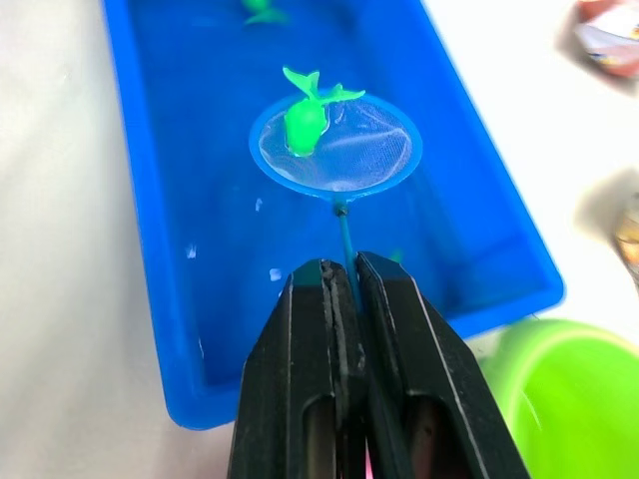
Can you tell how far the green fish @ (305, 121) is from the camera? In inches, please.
About 6.8 inches
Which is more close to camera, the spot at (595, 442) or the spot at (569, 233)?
The spot at (595, 442)
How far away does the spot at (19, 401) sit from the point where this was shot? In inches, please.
About 7.0 inches
